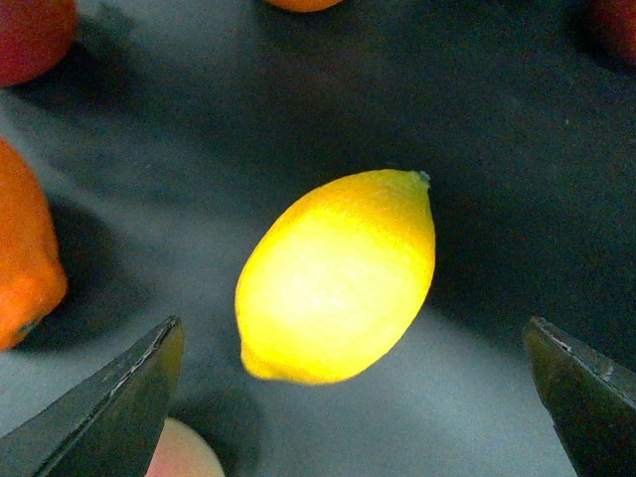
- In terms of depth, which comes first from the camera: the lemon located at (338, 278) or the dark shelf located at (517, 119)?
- The lemon.
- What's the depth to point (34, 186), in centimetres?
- 15.2 cm.
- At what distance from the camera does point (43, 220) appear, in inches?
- 6.1 in.
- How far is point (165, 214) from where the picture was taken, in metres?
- 0.197 m.
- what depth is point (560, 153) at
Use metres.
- 0.217 m.
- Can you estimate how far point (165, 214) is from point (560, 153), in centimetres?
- 21.4 cm.
